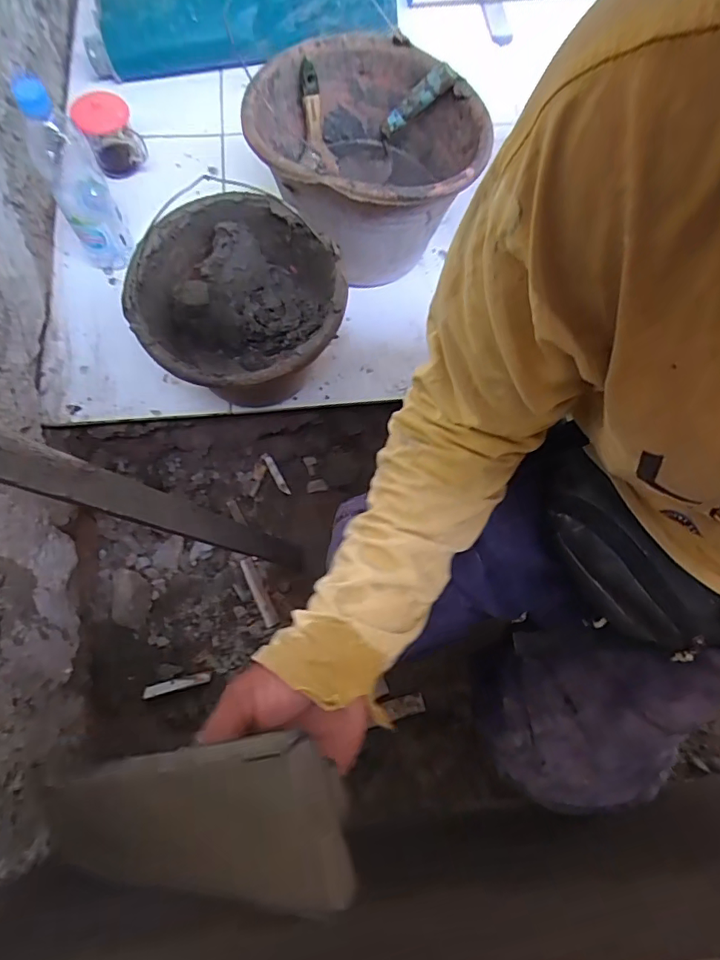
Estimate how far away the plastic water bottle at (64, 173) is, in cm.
65.7
